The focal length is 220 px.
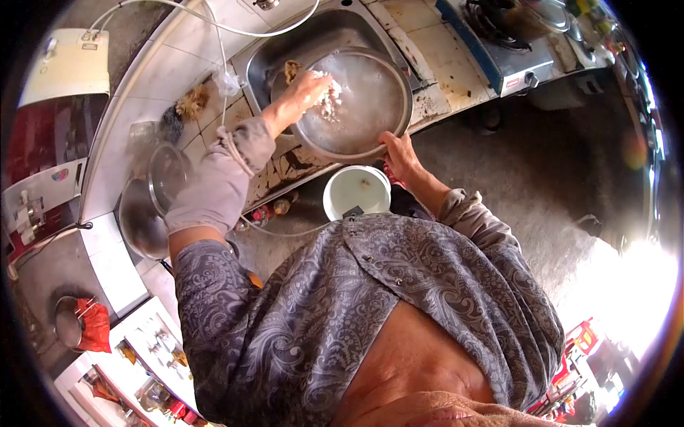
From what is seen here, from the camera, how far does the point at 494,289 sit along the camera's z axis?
18.5 centimetres

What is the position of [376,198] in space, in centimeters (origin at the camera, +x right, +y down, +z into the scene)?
(20.8, -6.3, 122.3)

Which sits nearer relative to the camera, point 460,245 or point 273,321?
point 273,321

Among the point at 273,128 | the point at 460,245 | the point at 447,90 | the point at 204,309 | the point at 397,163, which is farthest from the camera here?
the point at 447,90

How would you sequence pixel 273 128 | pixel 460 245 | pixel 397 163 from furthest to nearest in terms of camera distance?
pixel 397 163, pixel 273 128, pixel 460 245

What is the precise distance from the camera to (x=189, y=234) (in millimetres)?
229

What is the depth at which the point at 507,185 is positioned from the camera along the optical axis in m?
1.13

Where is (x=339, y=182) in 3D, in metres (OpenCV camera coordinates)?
(0.002, -0.181, 1.483)

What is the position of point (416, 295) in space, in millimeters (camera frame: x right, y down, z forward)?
(78, 86, 199)

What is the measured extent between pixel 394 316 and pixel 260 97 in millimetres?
653

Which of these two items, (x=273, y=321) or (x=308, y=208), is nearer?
(x=273, y=321)

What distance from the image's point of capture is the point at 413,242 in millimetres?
278

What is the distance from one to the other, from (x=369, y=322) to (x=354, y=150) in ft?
1.17

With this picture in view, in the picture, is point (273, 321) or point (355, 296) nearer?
point (273, 321)

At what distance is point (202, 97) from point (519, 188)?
1.76 metres

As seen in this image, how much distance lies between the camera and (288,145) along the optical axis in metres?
0.54

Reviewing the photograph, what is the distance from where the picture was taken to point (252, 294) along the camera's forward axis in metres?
0.21

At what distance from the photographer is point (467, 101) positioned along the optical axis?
1.702 feet

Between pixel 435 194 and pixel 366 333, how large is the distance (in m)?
0.28

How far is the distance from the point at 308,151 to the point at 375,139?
0.578 feet

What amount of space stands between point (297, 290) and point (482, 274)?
0.682 ft

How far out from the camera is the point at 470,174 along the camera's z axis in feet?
3.86

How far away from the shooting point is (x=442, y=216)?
1.199 ft
